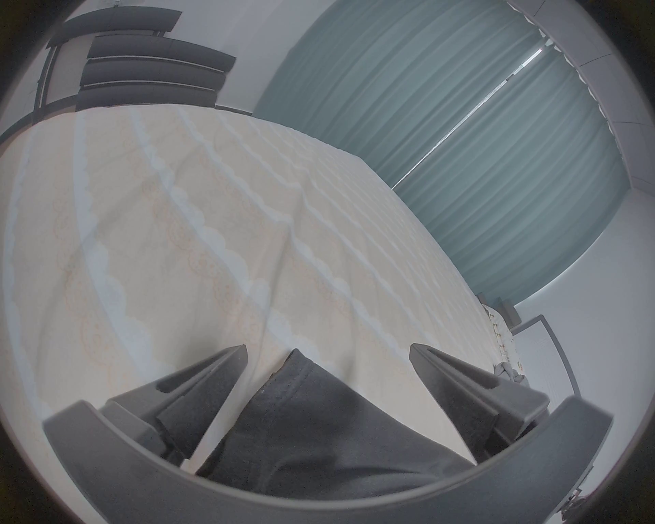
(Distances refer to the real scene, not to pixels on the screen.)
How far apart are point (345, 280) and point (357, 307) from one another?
3.2 cm

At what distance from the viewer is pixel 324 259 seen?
0.631ft

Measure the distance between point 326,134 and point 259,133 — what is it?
4.549ft

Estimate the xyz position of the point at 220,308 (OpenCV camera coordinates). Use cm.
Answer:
(-6.6, 2.9, 9.8)

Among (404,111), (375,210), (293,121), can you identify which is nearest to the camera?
(375,210)

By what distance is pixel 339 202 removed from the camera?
319 millimetres

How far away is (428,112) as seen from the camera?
958mm

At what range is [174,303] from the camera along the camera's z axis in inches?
3.18

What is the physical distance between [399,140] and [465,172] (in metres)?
0.570

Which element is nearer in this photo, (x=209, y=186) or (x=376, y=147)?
(x=209, y=186)

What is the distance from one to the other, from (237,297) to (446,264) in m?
0.946

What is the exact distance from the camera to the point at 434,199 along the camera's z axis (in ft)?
4.083

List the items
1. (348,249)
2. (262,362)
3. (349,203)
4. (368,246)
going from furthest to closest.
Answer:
1. (349,203)
2. (368,246)
3. (348,249)
4. (262,362)

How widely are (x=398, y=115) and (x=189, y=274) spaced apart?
5.347 ft

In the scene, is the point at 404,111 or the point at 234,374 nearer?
the point at 234,374

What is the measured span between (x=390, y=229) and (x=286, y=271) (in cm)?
36.0

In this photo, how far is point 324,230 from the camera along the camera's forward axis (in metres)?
0.227

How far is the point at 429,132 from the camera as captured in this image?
3.388 ft

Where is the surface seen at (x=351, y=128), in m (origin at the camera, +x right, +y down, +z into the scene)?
(0.200, -1.118, 1.265)

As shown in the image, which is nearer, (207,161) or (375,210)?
(207,161)

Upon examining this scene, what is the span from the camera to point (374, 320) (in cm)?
18.5

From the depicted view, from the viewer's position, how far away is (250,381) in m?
0.084

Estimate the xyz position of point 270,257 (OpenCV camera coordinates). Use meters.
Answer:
(-0.048, -0.004, 0.145)
